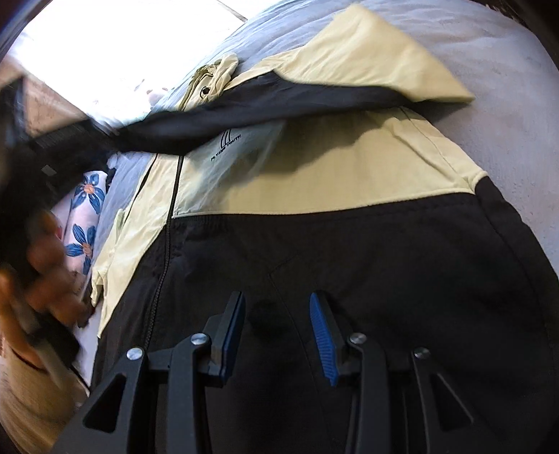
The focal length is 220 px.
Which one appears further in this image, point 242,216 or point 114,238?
point 114,238

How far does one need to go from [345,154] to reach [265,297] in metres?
0.107

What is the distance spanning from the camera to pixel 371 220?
0.373 feet

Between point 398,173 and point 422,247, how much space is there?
43mm

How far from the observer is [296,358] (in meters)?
0.104

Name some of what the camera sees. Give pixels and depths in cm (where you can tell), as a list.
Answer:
- grey bed (492, 64)
- cream-and-black jacket (330, 179): 13.9 cm

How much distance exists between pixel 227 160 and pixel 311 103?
120mm

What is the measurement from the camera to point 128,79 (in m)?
0.967

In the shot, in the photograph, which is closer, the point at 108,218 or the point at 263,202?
the point at 263,202

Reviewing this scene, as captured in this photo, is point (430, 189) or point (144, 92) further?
point (144, 92)

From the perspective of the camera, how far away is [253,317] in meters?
0.127

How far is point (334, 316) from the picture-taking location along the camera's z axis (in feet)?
0.287

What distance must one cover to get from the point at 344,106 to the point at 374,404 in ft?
0.526

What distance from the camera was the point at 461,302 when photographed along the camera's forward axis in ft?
0.232

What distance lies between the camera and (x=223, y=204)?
0.643 feet

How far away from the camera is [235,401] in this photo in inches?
4.10

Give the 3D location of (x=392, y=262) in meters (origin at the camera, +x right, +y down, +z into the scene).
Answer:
(0.056, 0.017, 0.098)

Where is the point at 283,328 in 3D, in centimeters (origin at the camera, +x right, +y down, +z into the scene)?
(0.3, 5.7, 11.6)
